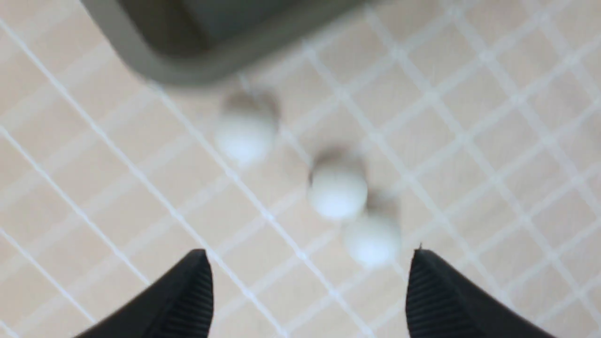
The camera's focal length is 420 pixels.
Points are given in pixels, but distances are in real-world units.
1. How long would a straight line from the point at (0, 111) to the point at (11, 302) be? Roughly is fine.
Approximately 13 cm
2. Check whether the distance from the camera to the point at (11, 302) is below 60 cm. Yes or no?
Yes
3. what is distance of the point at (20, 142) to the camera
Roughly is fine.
Approximately 28 cm
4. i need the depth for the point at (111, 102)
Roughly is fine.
Approximately 28 cm
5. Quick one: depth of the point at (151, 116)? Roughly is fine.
Approximately 29 cm
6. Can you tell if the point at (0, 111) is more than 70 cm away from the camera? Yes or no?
No
